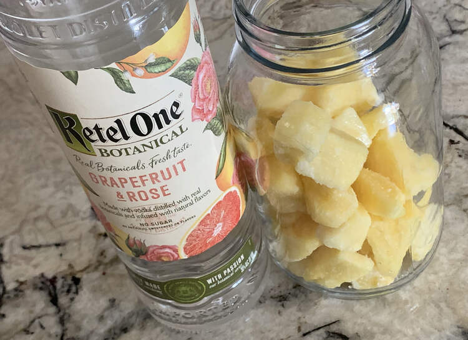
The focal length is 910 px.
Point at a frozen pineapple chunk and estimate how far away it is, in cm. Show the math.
Pixel: (332, 267)
Edge pixels: (289, 268), (373, 265)
Apparent span = sqrt((373 - 289)^2 + (268 - 265)^2) = 84 px
True span: about 4.4 cm
Depth = focal length * true span / apparent span = 910 * 4.4 / 84 = 47.7 cm
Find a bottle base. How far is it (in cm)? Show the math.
Pixel: (214, 302)
Edge pixels: (159, 321), (266, 279)
Apparent span = sqrt((266 - 159)^2 + (321 - 279)^2) = 115 px
True span: about 6.6 cm
Depth = focal length * true span / apparent span = 910 * 6.6 / 115 = 52.2 cm
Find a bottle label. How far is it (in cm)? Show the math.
Pixel: (199, 283)
Edge pixels: (146, 292), (255, 258)
Apparent span = sqrt((255 - 146)^2 + (292 - 258)^2) = 114 px
True span: about 6.2 cm
Depth = focal length * true span / apparent span = 910 * 6.2 / 114 = 49.5 cm
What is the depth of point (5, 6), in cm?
39.9
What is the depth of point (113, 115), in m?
0.409
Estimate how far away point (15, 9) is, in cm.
39.7
